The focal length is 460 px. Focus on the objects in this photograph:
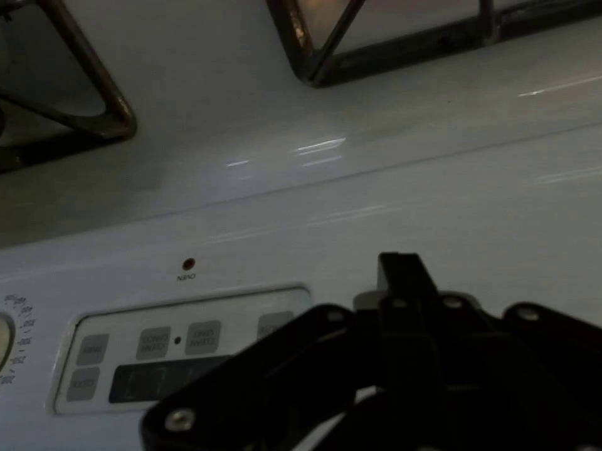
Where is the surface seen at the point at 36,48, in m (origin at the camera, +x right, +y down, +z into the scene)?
(-0.209, -0.140, 0.374)

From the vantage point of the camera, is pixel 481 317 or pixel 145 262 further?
pixel 145 262

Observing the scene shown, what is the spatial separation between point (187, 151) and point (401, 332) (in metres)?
0.314

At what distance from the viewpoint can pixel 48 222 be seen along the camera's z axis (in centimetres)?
43.5

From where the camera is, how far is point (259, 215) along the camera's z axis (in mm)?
254

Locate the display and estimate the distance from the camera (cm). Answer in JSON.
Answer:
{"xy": [167, 376], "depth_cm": 22.8}

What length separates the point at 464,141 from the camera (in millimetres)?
314

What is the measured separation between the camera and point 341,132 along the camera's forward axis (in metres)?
0.344

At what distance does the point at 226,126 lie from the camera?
14.57 inches

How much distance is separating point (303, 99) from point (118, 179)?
0.604 feet

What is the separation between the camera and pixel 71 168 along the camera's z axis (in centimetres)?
42.5

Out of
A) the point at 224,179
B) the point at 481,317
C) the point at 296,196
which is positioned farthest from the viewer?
the point at 224,179

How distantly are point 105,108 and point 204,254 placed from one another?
199mm

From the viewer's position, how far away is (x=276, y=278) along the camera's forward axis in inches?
8.99

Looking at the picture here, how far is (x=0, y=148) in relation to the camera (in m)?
0.341

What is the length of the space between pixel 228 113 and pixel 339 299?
0.210 m

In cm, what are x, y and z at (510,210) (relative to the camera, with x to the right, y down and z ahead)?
(9.2, -0.7, 20.0)
